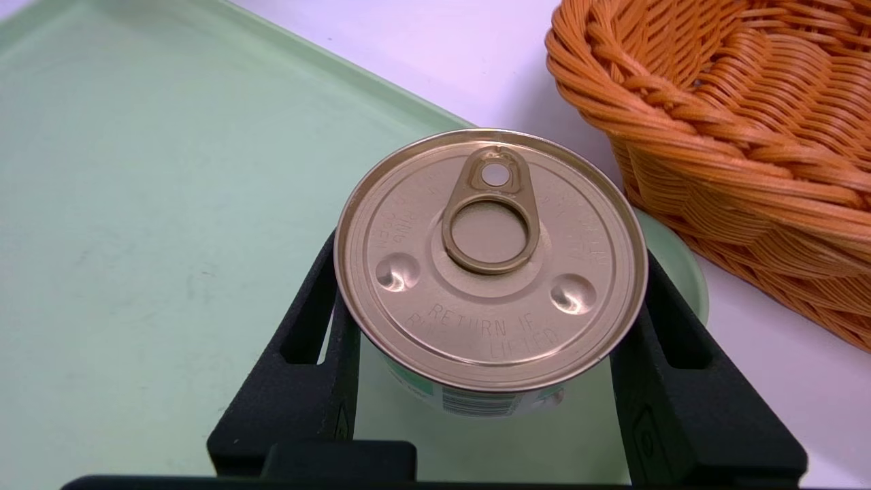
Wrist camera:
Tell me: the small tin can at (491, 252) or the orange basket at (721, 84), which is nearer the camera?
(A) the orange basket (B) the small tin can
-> (B) the small tin can
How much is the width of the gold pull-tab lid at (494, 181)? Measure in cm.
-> 2.0 centimetres
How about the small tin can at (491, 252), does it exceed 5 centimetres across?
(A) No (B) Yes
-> (B) Yes
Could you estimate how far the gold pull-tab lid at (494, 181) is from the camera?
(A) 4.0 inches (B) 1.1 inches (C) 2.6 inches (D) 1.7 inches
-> (A) 4.0 inches
